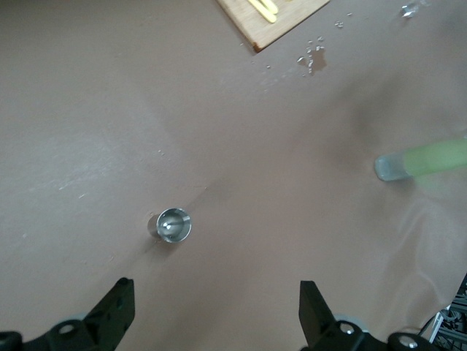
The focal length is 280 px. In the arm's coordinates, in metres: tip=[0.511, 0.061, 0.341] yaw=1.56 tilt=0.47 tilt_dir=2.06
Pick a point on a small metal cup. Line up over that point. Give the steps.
Small metal cup: pixel (174, 221)
Where the gripper would land: (147, 241)
Offset right in the image ≈ 0.026 m
Offset up in the image ≈ 0.034 m
Image right, in the arm's axes = (cos(yaw), sin(yaw)) = (cos(1.56), sin(1.56)) = (0.011, 1.000)
Image up, in the arm's axes = (-sin(yaw), cos(yaw)) = (-1.000, 0.011)
Move = offset right * image right + offset up * image up = 0.026 * (0.011, 1.000) + 0.034 * (-1.000, 0.011) = (-0.034, 0.026) m
New position = tip + move = (0.511, 0.061) + (-0.034, 0.026) = (0.477, 0.087) m
Distance to move = sqrt((-0.034)^2 + 0.026^2) = 0.043 m
Lined up to begin with (within 0.02 m)? 0.043 >= 0.02, so no
